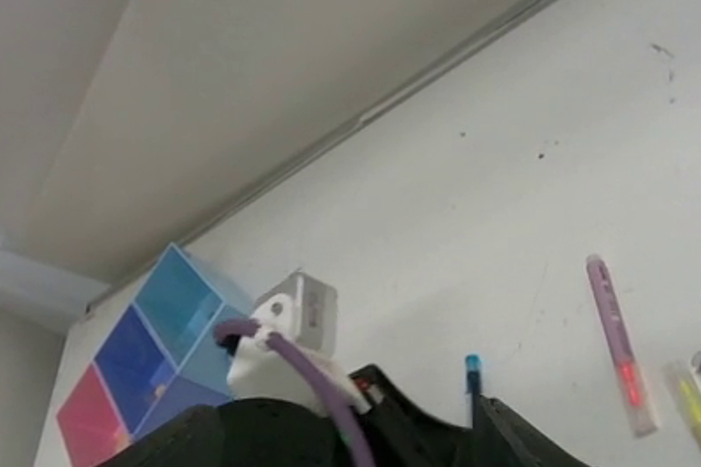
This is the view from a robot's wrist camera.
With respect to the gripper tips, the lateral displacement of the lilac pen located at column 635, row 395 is 15 cm right.
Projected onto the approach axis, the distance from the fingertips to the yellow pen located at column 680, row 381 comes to 13 cm.
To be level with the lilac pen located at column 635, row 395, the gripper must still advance 13 cm.
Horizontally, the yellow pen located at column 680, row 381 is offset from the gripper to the right.
